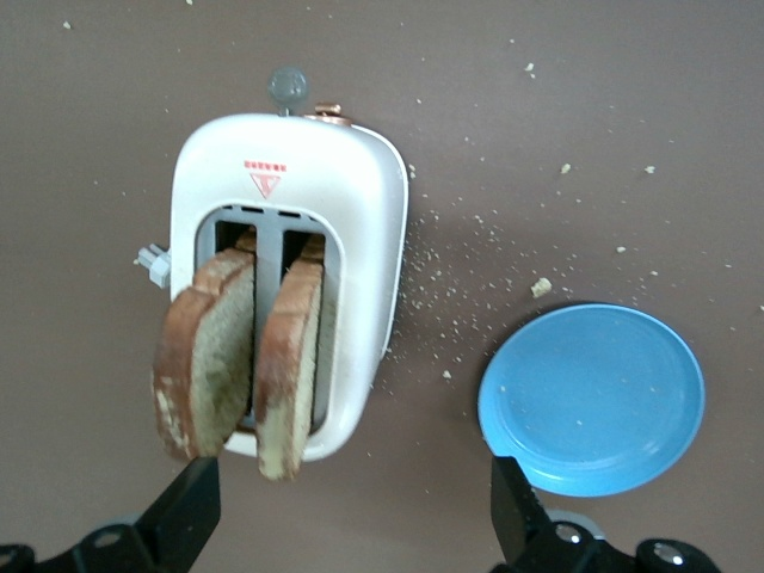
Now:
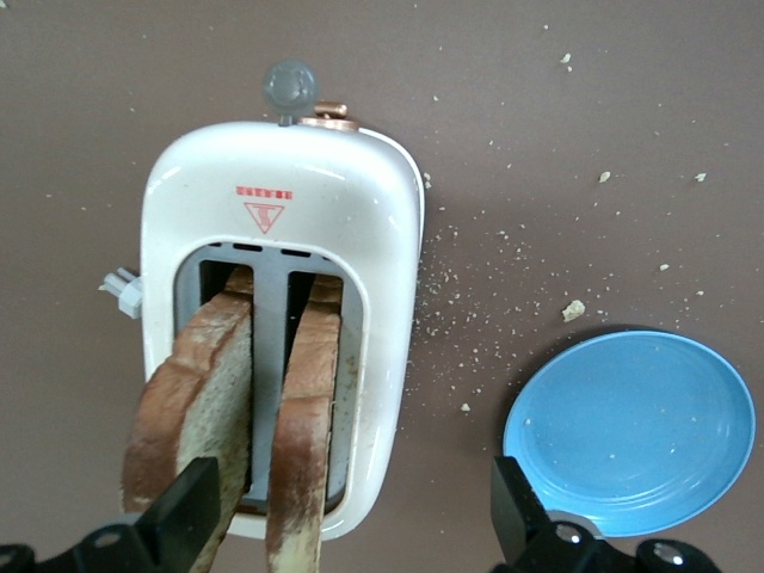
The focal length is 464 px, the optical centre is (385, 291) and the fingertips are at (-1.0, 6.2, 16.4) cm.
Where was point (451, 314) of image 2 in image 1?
[433, 289]
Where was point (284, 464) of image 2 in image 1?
[269, 355]
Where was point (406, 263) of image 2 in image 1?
[376, 222]
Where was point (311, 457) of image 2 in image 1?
[288, 350]
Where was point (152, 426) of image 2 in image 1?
[175, 328]
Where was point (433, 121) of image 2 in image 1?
[417, 120]
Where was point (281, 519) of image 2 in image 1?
[265, 396]
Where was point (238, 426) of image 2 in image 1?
[241, 353]
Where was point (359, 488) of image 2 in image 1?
[338, 415]
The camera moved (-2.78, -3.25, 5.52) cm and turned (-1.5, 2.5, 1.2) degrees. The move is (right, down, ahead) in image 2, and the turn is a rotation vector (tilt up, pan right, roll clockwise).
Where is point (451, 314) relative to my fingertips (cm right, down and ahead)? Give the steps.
Match in image 1: (433, 289)
Lens distortion: small
Corrected for the turn = (433, 289) rotated by (1.5, -2.5, -1.2) degrees = (412, 276)
Disparity in x = 412 − 451 = -39 px
Pixels from centre = 412 − 385 = 27 px
Depth = (focal length × move right − pixels from centre × move ahead) ÷ disparity = (464 × (-2.78) − 27 × 5.52) ÷ (-39) = (-1289.92 − 149.04) ÷ (-39) = -1438.96 ÷ (-39) = 36.9 cm
Right of the camera = (x − centre x) × depth ÷ focal length = (451 − 385) × 36.9 ÷ 464 = 5.2 cm
Down from the camera = (y − centre y) × depth ÷ focal length = (314 − 291) × 36.9 ÷ 464 = 1.8 cm
Offset = (right, down, depth) − fingertips = (5.2, 1.8, 36.9) − (-1.0, 6.2, 16.4) = (6.2, -4.4, 20.5) cm
If I closed now, would that point be between the fingertips? no
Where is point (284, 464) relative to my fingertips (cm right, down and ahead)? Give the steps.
Match in image 1: (269, 355)
Lens distortion: small
Corrected for the turn = (269, 355) rotated by (1.5, -2.5, -1.2) degrees = (249, 346)
Disparity in y = 346 − 464 = -118 px
Pixels from centre = 346 − 291 = 55 px
Depth = (focal length × move down − pixels from centre × move ahead) ÷ disparity = (464 × (-3.25) − 55 × 5.52) ÷ (-118) = (-1508 − 303.6) ÷ (-118) = -1811.6 ÷ (-118) = 15.4 cm
Right of the camera = (x − centre x) × depth ÷ focal length = (284 − 385) × 15.4 ÷ 464 = -3.4 cm
Down from the camera = (y − centre y) × depth ÷ focal length = (464 − 291) × 15.4 ÷ 464 = 5.7 cm
Offset = (right, down, depth) − fingertips = (-3.4, 5.7, 15.4) − (-1.0, 6.2, 16.4) = (-2.4, -0.5, -1.0) cm
If I closed now, would that point be between the fingertips? maybe
